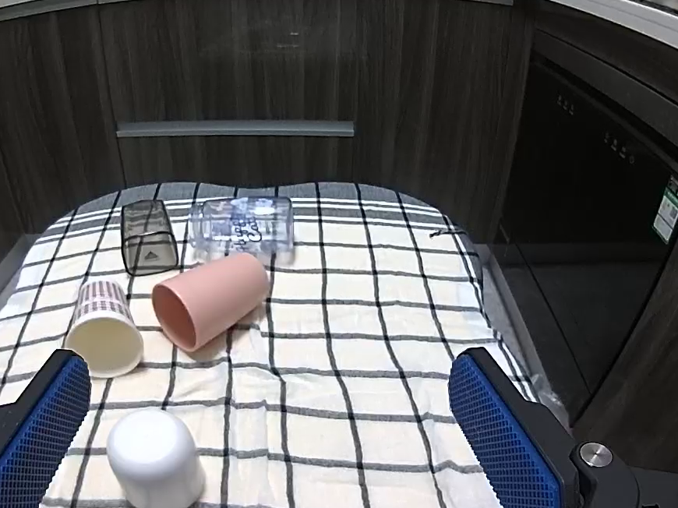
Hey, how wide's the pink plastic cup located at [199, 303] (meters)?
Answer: 0.067 m
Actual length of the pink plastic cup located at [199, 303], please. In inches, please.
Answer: 4.8 in
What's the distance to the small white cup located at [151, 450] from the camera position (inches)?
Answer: 11.6 in
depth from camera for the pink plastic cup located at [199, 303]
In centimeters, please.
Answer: 43.7 cm
